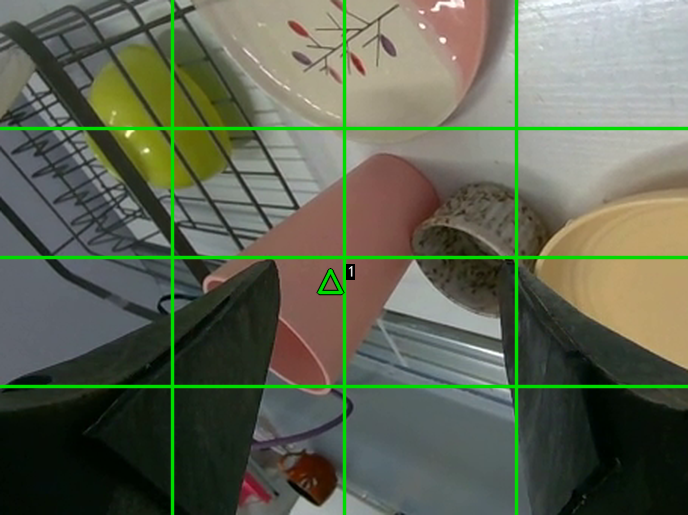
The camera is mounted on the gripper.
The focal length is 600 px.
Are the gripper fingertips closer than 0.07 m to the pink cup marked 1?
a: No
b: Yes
a

